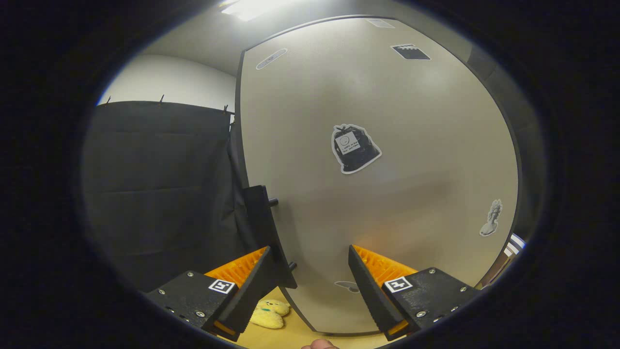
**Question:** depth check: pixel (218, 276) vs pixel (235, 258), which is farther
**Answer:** pixel (235, 258)

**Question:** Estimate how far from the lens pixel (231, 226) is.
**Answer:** about 31.3 inches

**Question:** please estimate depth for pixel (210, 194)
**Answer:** about 30.3 inches

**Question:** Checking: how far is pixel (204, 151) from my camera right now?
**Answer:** about 31.5 inches

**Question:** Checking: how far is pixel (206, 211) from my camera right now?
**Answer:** about 28.3 inches

